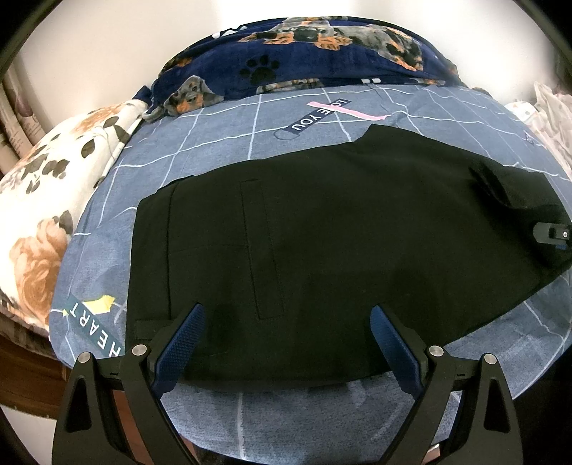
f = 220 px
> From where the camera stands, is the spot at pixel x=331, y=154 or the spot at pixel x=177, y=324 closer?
spot at pixel x=177, y=324
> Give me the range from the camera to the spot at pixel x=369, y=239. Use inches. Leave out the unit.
6.0
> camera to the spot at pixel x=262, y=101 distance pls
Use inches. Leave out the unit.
13.6
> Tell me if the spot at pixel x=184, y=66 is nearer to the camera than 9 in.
no
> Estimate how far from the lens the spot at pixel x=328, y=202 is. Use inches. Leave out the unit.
6.6
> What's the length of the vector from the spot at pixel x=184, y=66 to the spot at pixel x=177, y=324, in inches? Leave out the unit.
23.1
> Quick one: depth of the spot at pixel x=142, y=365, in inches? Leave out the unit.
2.4
